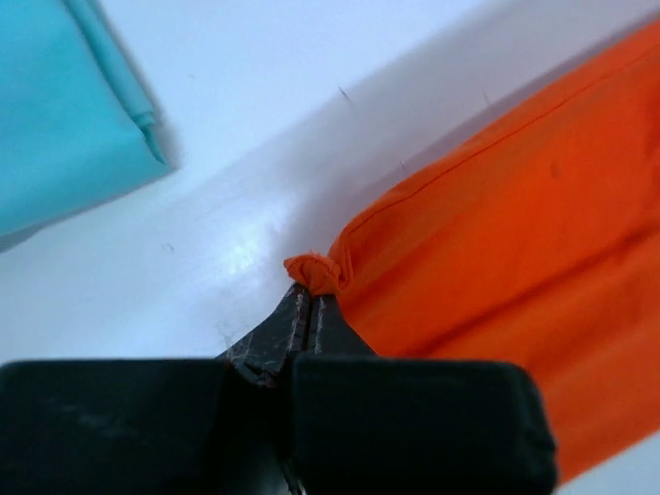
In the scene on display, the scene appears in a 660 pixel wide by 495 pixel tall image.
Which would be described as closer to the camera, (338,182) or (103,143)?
(103,143)

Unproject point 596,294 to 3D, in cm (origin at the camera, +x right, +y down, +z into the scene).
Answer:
(16.1, 2.6, 24.2)

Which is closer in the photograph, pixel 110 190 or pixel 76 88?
pixel 76 88

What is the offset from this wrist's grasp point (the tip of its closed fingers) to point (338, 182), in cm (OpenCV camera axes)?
(1.1, -5.9, 9.6)

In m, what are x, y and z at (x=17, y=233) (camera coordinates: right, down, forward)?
(-0.195, -0.011, 0.249)

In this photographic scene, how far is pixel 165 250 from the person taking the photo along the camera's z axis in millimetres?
251

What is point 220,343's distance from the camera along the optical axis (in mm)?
258

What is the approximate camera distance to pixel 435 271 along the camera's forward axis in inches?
9.09

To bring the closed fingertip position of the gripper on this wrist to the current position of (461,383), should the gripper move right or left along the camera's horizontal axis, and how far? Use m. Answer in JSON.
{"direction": "right", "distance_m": 0.017}

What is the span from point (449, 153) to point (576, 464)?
0.707 feet

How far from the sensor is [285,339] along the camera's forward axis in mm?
93

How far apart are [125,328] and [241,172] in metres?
0.12

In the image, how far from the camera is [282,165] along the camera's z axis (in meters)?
0.24

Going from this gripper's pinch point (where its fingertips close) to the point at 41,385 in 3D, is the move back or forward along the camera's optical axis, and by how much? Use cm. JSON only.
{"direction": "back", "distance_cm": 11.6}

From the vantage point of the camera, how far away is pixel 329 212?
0.814ft

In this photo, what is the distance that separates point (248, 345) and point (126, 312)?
7.86 inches

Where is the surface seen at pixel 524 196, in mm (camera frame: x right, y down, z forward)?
(112, -32, 232)

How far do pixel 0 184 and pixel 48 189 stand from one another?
0.02 m

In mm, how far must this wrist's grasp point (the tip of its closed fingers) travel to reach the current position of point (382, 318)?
91

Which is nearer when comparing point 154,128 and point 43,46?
point 43,46

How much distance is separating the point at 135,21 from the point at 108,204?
4.29 inches

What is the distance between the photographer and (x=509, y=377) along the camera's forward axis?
3.4 centimetres

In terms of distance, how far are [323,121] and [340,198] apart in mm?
47

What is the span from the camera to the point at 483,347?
0.24 meters

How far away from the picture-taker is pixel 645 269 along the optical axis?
24.3 centimetres
